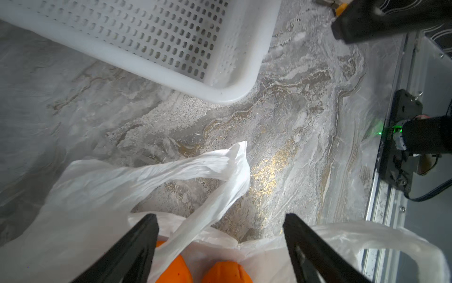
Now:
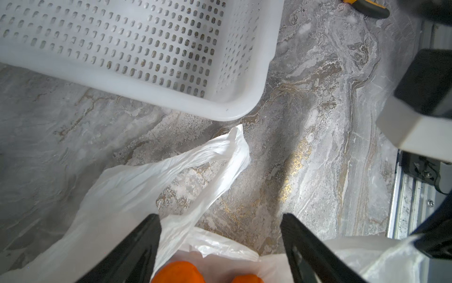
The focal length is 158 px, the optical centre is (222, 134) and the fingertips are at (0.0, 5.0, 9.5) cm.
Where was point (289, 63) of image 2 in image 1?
[283, 67]
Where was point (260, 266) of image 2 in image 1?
[241, 254]
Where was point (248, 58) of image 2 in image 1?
[245, 51]
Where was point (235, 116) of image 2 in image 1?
[228, 101]
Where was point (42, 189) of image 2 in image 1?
[29, 161]
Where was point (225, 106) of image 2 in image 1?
[219, 90]
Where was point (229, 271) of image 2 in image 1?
[210, 256]
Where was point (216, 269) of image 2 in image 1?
[196, 254]
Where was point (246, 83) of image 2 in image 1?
[240, 74]
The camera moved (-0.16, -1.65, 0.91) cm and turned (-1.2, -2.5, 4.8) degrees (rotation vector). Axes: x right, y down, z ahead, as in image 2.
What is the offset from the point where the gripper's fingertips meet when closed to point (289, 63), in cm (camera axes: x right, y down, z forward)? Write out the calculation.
Match in image 1: (283, 67)
Lens distortion: small
Corrected for the turn = (283, 67) rotated by (1.2, 2.5, -4.8) degrees = (286, 57)
Shift in y = 57 - 63 = -6 px, too small to triangulate
Depth by eye ≈ 26.3 cm
Right of the camera ≈ 11.3 cm
Down from the camera ≈ -10.9 cm
From the fingertips = (right, down, depth) - fingertips = (11.3, -10.9, 26.3) - (0.0, 5.0, 9.5) = (11.3, -15.9, 16.8) cm
Between the fingers? no
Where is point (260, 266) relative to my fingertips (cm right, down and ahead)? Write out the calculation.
Match in image 1: (241, 254)
Lens distortion: small
Corrected for the turn = (241, 254) rotated by (1.2, 2.5, -4.8) degrees = (257, 247)
Shift in y = 247 - 266 = -19 px
Pixels from centre = 247 - 134 = 113 px
Depth = (focal length × move down - pixels from centre × move ahead) / shift = (158 × (-1.65) - 113 × 0.91) / (-19) = (-260.7 - 102.83) / (-19) = -363.53 / (-19) = 19.1 cm
Right of the camera ≈ 4.6 cm
Down from the camera ≈ 14.9 cm
From the fingertips = (right, down, depth) - fingertips = (4.6, 14.9, 19.1) - (0.0, 5.0, 9.5) = (4.6, 9.9, 9.6) cm
Between the fingers? no
